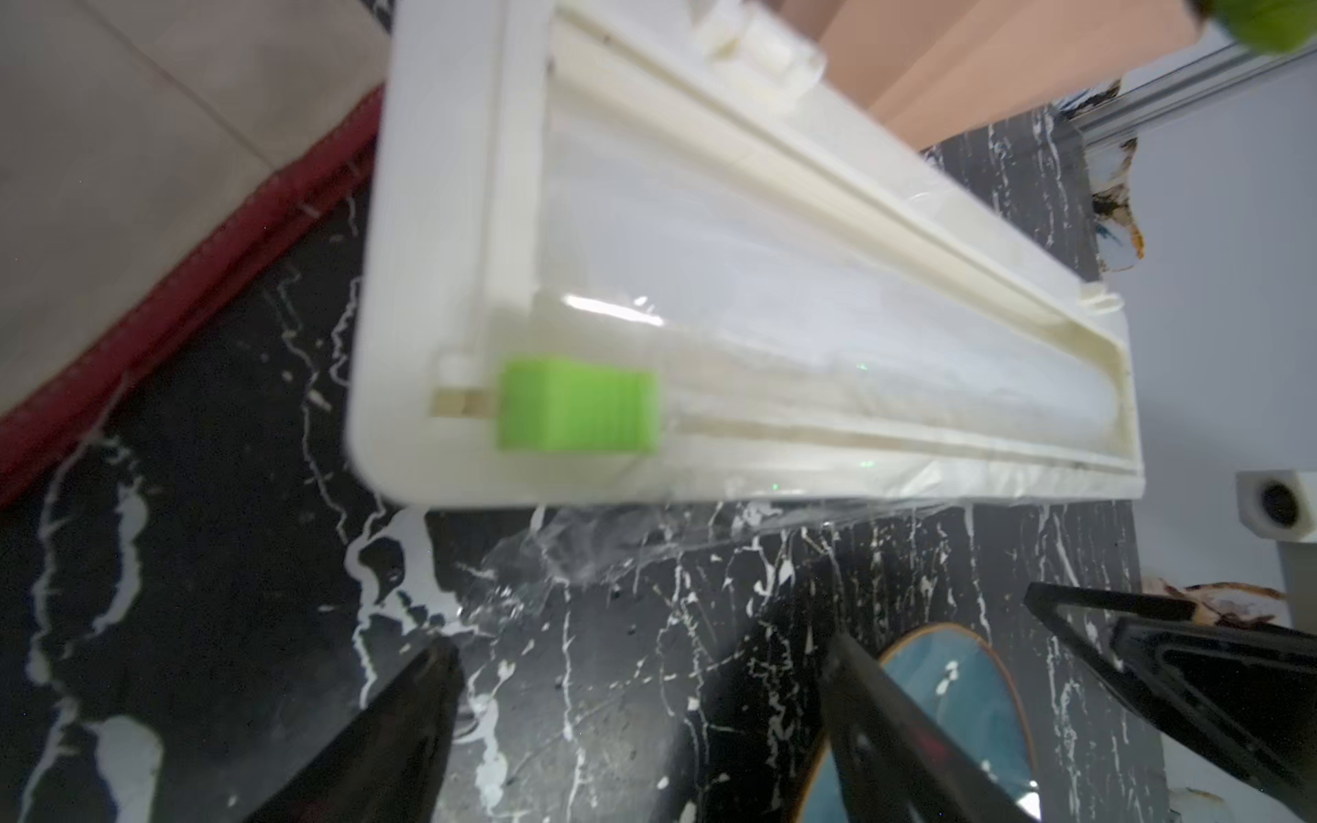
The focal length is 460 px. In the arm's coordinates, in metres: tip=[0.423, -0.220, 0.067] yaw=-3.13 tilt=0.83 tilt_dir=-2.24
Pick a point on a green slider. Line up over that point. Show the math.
Green slider: pixel (577, 407)
Going straight down, the gripper lands at: (546, 604)
Offset right in the image ≈ -0.033 m (measured parallel to the ground, though from here the point appears right of the landing spot)
Offset up in the image ≈ 0.043 m
Image right, in the arm's axes = (cos(yaw), sin(yaw)) = (cos(-3.13), sin(-3.13)) = (-1.000, -0.012)
Image up, in the arm's axes = (-sin(yaw), cos(yaw)) = (0.012, -1.000)
Move = offset right · image right + offset up · image up = -0.033 · (-1.000, -0.012) + 0.043 · (0.012, -1.000) = (0.034, -0.043) m
New position = tip + move = (0.423, -0.220) + (0.034, -0.043) = (0.457, -0.263) m
Distance to move = √(0.034² + (-0.043)²) = 0.055 m
Lined up to begin with (within 0.02 m)? 0.055 ≥ 0.02, so no
